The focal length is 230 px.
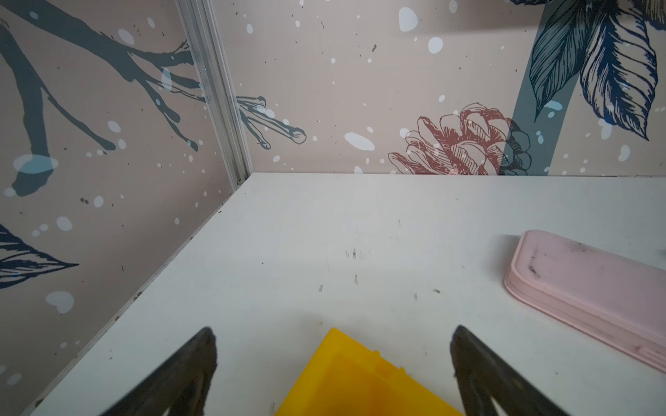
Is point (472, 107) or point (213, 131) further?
point (213, 131)

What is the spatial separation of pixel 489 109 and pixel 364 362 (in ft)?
1.55

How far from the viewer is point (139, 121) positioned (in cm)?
32.5

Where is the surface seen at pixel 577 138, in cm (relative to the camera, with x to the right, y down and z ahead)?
(45.0, -10.9, 42.6)

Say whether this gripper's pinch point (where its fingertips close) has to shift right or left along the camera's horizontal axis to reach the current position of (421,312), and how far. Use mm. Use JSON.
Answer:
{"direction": "right", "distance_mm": 88}

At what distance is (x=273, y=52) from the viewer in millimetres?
432

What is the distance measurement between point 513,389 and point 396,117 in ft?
1.47

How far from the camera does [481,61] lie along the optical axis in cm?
39.6

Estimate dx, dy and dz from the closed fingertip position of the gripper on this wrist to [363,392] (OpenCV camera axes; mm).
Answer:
(17, 41, 26)

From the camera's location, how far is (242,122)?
0.50 m

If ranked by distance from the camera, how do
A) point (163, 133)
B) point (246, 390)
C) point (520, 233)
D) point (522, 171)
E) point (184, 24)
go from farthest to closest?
point (522, 171) → point (184, 24) → point (163, 133) → point (520, 233) → point (246, 390)

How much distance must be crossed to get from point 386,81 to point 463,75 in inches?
5.20

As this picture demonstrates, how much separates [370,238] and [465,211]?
0.15 meters

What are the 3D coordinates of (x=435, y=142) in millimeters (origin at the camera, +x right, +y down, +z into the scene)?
(208, -112, 465)

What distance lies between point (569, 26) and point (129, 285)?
0.74 m

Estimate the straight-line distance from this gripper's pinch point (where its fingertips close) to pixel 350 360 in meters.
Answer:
0.04

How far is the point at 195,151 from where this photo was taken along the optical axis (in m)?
0.43

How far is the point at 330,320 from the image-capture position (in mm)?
225

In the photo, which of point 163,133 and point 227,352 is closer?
point 227,352

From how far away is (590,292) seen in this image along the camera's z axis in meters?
0.20

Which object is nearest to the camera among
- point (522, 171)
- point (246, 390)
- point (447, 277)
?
point (246, 390)

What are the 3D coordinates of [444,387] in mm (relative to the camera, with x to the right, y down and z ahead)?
(85, 130, 176)

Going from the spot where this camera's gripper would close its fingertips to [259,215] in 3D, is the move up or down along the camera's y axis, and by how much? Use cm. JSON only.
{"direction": "up", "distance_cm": 3.2}

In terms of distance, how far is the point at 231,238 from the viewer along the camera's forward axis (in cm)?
33.4

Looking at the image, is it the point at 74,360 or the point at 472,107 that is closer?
the point at 74,360

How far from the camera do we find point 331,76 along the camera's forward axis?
0.44 metres

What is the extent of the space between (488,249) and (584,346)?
11.0 centimetres
